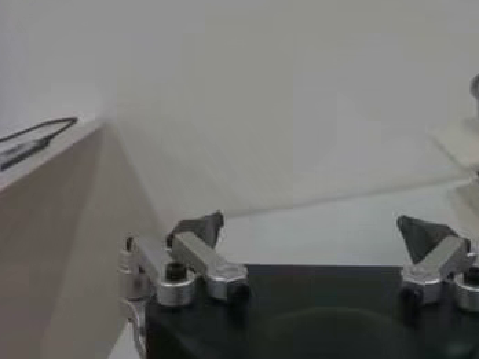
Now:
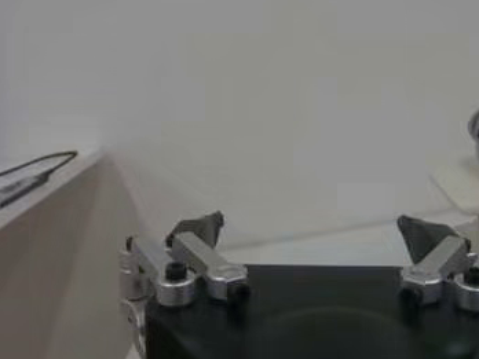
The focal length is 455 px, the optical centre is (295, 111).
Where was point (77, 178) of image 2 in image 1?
[77, 144]
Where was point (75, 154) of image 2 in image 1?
[74, 121]
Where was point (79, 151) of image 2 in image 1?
[79, 118]
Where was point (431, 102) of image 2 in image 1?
[433, 70]
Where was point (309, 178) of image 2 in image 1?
[309, 146]
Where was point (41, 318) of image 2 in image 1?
[45, 283]
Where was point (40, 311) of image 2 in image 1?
[44, 277]
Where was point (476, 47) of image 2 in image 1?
out of view
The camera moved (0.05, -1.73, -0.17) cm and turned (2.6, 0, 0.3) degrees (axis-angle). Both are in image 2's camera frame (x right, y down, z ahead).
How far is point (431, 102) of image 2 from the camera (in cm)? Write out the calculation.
Match in image 1: (433, 70)
Lens distortion: small
Corrected for the turn = (433, 70) rotated by (-2.6, 0, -0.3) degrees = (432, 90)
Shift in y = 90 - 102 = -12 px
Pixels from centre = 90 - 111 = -21 px
Depth = (focal length * move down - pixels from centre * move ahead) / shift = (455 * (-1.73) - (-21) * (-0.17)) / (-12) = (-787.15 - 3.57) / (-12) = -790.72 / (-12) = 65.9 cm
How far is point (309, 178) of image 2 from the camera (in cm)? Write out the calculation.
Match in image 1: (309, 146)
Lens distortion: small
Corrected for the turn = (309, 146) rotated by (-2.6, 0, -0.3) degrees = (309, 167)
Shift in y = 167 - 178 = -11 px
Pixels from centre = 167 - 111 = 56 px
Depth = (focal length * move down - pixels from centre * move ahead) / shift = (455 * (-1.73) - 56 * (-0.17)) / (-11) = (-787.15 - (-9.52)) / (-11) = -777.63 / (-11) = 70.7 cm
